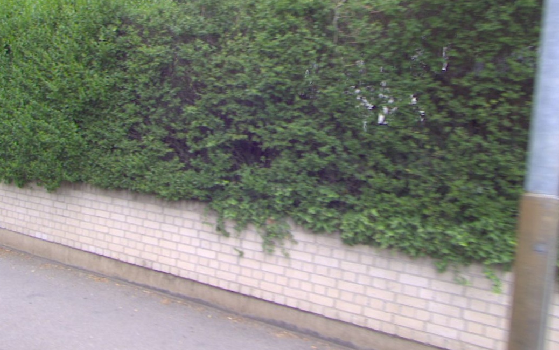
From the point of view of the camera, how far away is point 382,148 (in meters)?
4.33

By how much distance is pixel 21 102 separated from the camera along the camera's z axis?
620 cm

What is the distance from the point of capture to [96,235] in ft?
19.7

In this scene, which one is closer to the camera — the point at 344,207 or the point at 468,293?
the point at 468,293

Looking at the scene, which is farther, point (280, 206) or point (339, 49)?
point (280, 206)

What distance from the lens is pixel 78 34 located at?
5.72m

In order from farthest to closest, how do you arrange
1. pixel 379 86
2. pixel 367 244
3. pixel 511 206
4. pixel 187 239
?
pixel 187 239
pixel 367 244
pixel 379 86
pixel 511 206

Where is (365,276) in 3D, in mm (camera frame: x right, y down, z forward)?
(715, 816, 4477)

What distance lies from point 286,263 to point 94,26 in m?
3.21

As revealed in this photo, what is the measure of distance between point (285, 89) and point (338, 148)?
699mm

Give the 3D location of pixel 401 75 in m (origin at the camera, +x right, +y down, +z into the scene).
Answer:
(0.93, -0.74, 4.18)

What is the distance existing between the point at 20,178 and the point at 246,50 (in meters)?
3.63

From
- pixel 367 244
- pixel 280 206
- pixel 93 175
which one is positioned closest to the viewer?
pixel 367 244

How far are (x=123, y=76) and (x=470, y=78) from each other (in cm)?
349

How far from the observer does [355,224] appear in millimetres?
4450

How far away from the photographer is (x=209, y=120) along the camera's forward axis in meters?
5.09

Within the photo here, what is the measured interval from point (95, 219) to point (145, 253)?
0.86m

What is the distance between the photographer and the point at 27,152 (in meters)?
6.25

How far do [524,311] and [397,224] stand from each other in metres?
1.04

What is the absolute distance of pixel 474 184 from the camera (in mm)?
3986

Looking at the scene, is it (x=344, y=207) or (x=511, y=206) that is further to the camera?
(x=344, y=207)

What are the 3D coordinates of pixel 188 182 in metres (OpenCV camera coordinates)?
(-0.91, 0.07, 5.24)

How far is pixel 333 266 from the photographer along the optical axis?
4.60m
